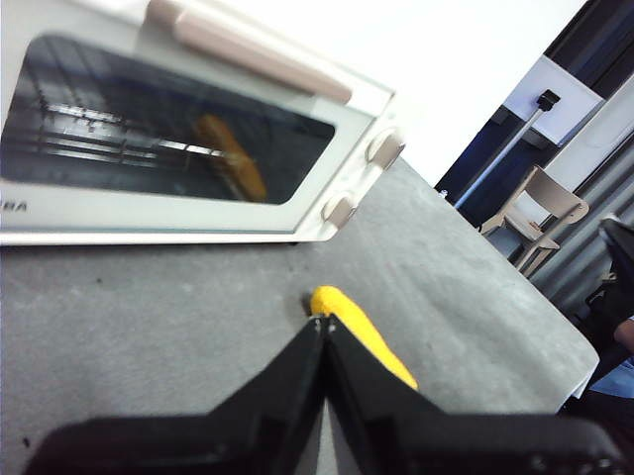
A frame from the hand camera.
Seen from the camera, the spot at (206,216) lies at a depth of 13.9 in.
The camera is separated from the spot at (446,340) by 21.2 in.
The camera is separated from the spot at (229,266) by 16.2 in.
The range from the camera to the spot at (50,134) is 9.3 in.
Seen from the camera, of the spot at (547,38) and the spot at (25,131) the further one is the spot at (547,38).
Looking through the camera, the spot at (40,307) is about 10.9 in away.
